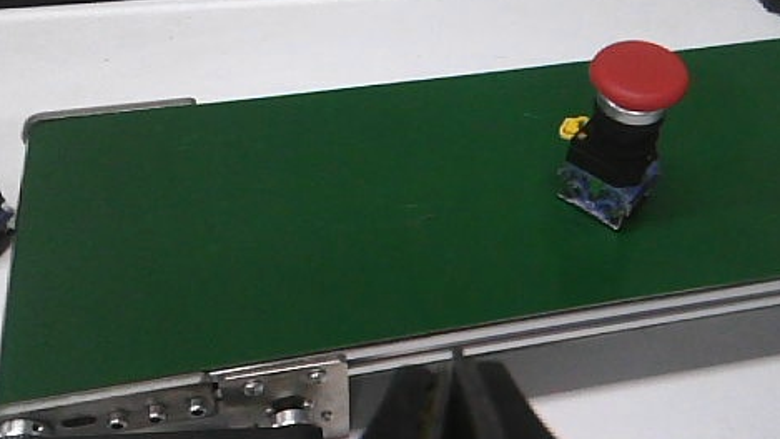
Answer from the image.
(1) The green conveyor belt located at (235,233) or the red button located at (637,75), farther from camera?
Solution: the green conveyor belt
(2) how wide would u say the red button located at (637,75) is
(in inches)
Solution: 1.4in
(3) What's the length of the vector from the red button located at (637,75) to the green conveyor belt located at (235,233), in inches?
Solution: 7.0in
